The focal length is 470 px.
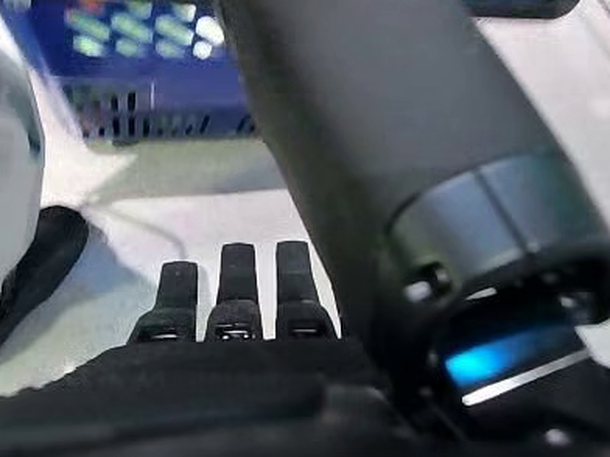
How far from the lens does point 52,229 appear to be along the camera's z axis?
456 millimetres

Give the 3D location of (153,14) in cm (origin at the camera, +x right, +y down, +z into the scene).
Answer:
(-9.7, -13.7, 29.2)

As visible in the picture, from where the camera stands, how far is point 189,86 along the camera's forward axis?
0.398 m

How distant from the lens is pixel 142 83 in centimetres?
38.0

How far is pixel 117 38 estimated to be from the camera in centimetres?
31.4

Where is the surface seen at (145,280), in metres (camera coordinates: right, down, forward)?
(-0.173, 0.056, 0.507)

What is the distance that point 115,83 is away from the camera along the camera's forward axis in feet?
1.226

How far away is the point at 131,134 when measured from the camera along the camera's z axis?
486 mm

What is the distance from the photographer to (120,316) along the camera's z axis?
49.1 cm

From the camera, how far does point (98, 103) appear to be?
0.404 m

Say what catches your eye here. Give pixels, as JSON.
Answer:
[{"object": "basket", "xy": [100, 0]}]
